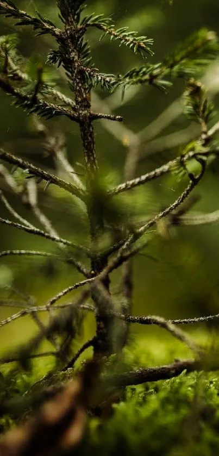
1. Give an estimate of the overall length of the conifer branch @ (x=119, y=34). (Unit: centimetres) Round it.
about 6 cm
